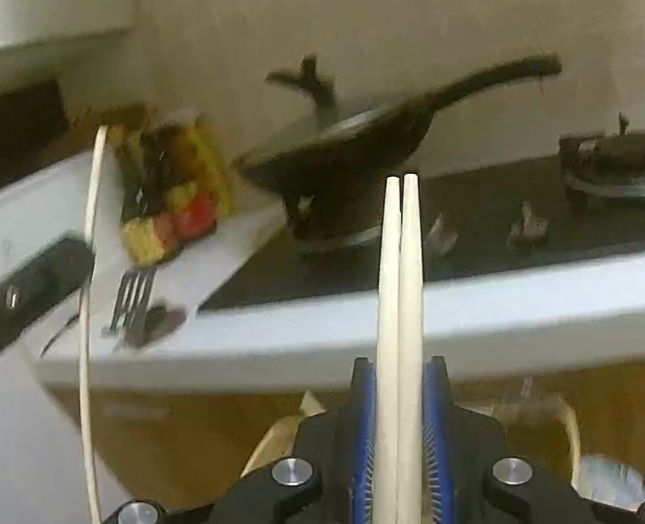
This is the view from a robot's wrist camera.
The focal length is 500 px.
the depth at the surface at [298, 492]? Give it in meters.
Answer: ~0.074 m
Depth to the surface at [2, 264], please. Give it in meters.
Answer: ~0.703 m
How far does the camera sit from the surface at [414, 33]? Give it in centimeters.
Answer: ~85.4 cm
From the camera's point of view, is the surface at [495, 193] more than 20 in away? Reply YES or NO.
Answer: YES
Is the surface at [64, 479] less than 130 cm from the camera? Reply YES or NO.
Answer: YES
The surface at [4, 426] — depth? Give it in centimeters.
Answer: ~64.7 cm
